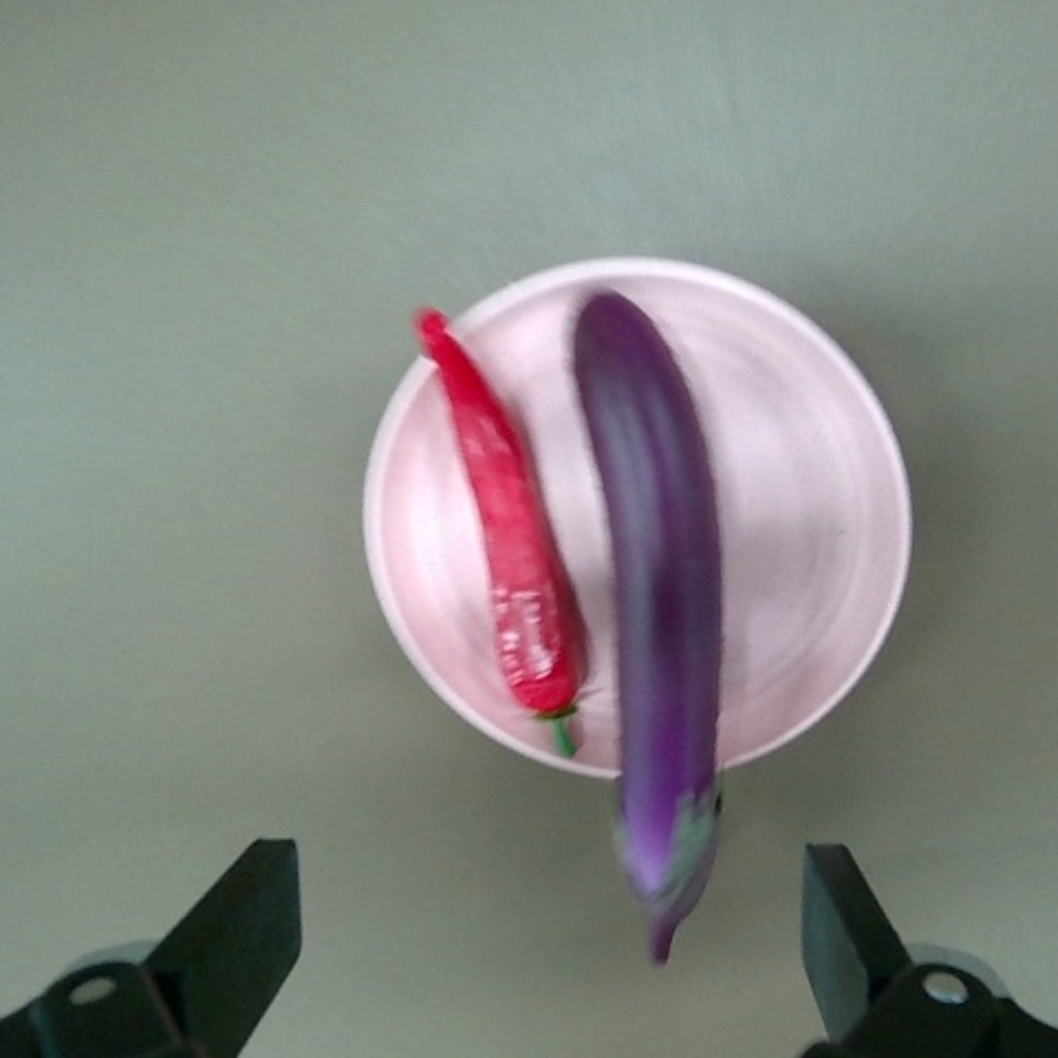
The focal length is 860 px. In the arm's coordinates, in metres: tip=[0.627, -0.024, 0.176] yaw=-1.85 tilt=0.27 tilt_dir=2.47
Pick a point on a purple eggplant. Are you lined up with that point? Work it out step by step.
Purple eggplant: at (642, 419)
Where the gripper would land: (607, 643)
Gap right in the picture: about 0.010 m
Gap up in the picture: about 0.065 m
Picture right, in the arm's axes = (cos(yaw), sin(yaw)) = (cos(-1.85), sin(-1.85)) = (-0.276, -0.961)
Picture up, in the arm's axes = (-sin(yaw), cos(yaw)) = (0.961, -0.276)
Move = gap right * picture right + gap up * picture up = 0.010 * (-0.276, -0.961) + 0.065 * (0.961, -0.276) = (0.060, -0.028) m
Target = tip + move = (0.627, -0.024) + (0.060, -0.028) = (0.687, -0.052) m
Distance to move = sqrt(0.060^2 + (-0.028)^2) = 0.066 m
Lined up (within 0.02 m)? 0.066 >= 0.02, so no
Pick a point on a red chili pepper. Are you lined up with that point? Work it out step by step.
Red chili pepper: at (530, 594)
Where the gripper would land: (607, 643)
Gap right in the picture: about -0.034 m
Gap up in the picture: about -0.011 m (as if seen from straight overhead; perspective puts the point's pixel above the landing spot)
Picture right, in the arm's axes = (cos(yaw), sin(yaw)) = (cos(-1.85), sin(-1.85)) = (-0.276, -0.961)
Picture up, in the arm's axes = (-sin(yaw), cos(yaw)) = (0.961, -0.276)
Move = gap right * picture right + gap up * picture up = -0.034 * (-0.276, -0.961) + (-0.011) * (0.961, -0.276) = (-0.001, 0.036) m
Target = tip + move = (0.627, -0.024) + (-0.001, 0.036) = (0.626, 0.012) m
Distance to move = sqrt((-0.001)^2 + 0.036^2) = 0.036 m
Lined up (within 0.02 m)? 0.036 >= 0.02, so no
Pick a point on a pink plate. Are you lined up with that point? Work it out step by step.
Pink plate: at (810, 472)
Where the gripper would land: (607, 643)
Gap right in the picture: about 0.066 m
Gap up in the picture: about 0.030 m
Picture right, in the arm's axes = (cos(yaw), sin(yaw)) = (cos(-1.85), sin(-1.85)) = (-0.276, -0.961)
Picture up, in the arm's axes = (-sin(yaw), cos(yaw)) = (0.961, -0.276)
Move = gap right * picture right + gap up * picture up = 0.066 * (-0.276, -0.961) + 0.030 * (0.961, -0.276) = (0.011, -0.072) m
Target = tip + move = (0.627, -0.024) + (0.011, -0.072) = (0.638, -0.096) m
Distance to move = sqrt(0.011^2 + (-0.072)^2) = 0.073 m
Lined up (within 0.02 m)? 0.073 >= 0.02, so no
